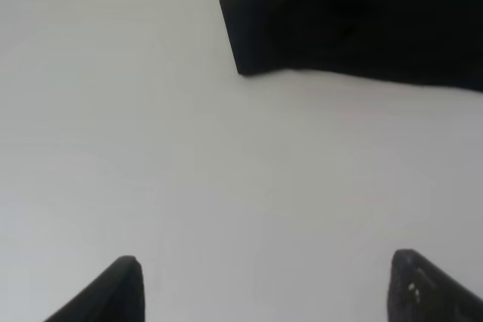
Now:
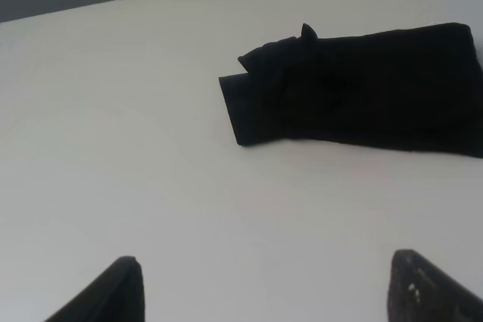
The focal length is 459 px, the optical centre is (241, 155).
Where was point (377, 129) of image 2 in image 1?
[387, 61]
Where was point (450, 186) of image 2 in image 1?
[458, 125]
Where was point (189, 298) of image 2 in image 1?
[188, 235]
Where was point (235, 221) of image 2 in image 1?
[233, 158]
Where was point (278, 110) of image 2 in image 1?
[282, 36]
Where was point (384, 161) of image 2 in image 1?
[392, 96]
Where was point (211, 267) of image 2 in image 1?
[209, 204]
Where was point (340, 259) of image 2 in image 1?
[339, 199]
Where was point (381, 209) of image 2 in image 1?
[385, 148]
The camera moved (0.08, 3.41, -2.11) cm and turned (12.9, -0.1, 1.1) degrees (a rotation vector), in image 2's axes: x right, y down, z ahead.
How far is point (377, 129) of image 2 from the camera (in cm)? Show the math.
In image 1: (387, 61)
Lens distortion: small
With the camera's turn undone = (387, 61) rotated by (-12.9, 0.1, -1.1) degrees = (384, 163)
Shift in y = 163 - 129 = 34 px
Pixels from centre = 163 - 155 = 8 px
Depth = (focal length * move down - pixels from centre * move ahead) / shift = (459 * 3.41 - 8 * (-2.11)) / 34 = (1565.19 - (-16.88)) / 34 = 1582.07 / 34 = 46.5 cm
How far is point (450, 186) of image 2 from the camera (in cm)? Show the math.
In image 1: (458, 125)
Lens distortion: small
With the camera's turn undone = (458, 125) rotated by (-12.9, 0.1, -1.1) degrees = (461, 225)
Shift in y = 225 - 186 = 39 px
Pixels from centre = 225 - 155 = 70 px
Depth = (focal length * move down - pixels from centre * move ahead) / shift = (459 * 3.41 - 70 * (-2.11)) / 39 = (1565.19 - (-147.7)) / 39 = 1712.89 / 39 = 43.9 cm
